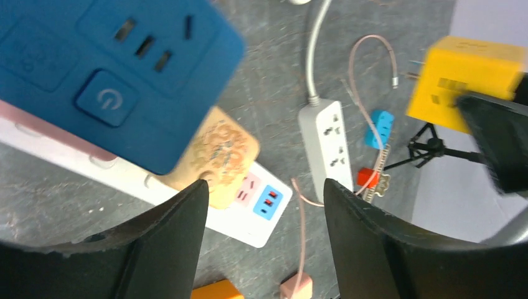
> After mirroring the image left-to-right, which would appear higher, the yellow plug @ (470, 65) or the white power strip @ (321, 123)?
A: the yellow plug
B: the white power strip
A: the yellow plug
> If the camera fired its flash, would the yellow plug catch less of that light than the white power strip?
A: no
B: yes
A: no
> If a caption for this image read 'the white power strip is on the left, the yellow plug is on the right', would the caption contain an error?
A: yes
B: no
B: no
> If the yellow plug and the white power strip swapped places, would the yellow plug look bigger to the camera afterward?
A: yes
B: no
B: no
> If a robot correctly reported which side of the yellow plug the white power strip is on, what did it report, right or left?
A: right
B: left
B: left
